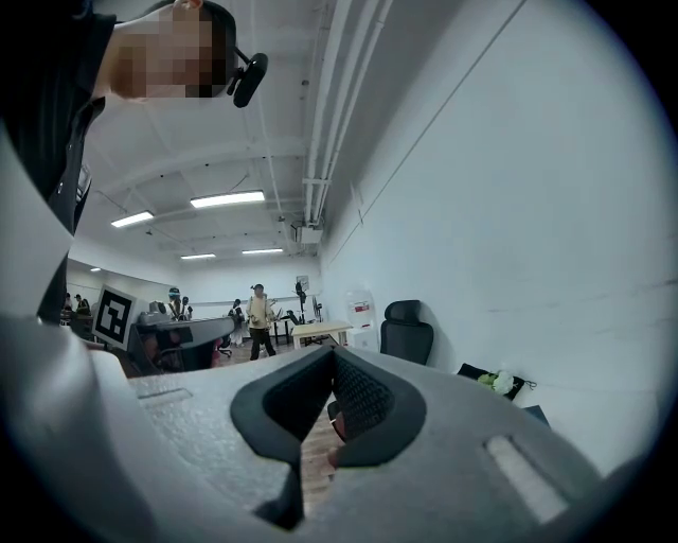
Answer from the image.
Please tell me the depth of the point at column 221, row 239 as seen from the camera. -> approx. 449.2 cm
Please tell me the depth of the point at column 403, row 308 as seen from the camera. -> approx. 111.3 cm
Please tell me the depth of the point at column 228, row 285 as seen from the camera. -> approx. 504.9 cm
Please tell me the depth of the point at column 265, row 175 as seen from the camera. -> approx. 265.4 cm
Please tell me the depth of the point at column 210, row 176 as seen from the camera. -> approx. 229.9 cm
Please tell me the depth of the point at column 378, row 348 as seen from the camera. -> approx. 166.5 cm
